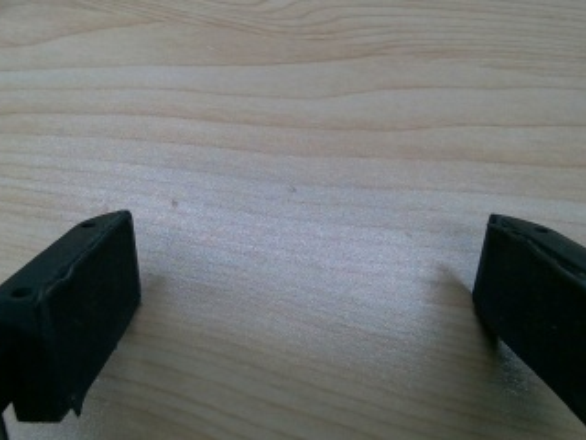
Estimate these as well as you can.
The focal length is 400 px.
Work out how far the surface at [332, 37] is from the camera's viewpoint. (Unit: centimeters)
14.2 centimeters
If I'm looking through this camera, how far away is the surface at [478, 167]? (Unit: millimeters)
120 millimeters
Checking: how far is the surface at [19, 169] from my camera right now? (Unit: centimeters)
11.2 centimeters
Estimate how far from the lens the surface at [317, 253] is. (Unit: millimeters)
105 millimeters
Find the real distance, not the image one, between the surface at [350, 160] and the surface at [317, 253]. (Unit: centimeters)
3.2 centimeters
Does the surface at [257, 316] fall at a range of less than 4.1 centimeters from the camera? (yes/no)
No
